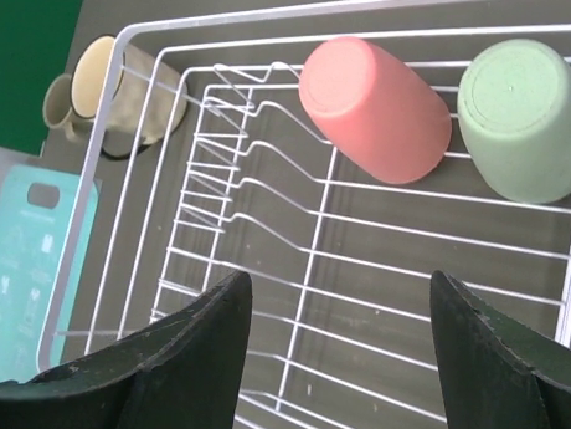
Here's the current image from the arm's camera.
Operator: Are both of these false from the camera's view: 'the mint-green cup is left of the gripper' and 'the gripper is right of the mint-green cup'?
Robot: yes
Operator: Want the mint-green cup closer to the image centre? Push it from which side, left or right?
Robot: right
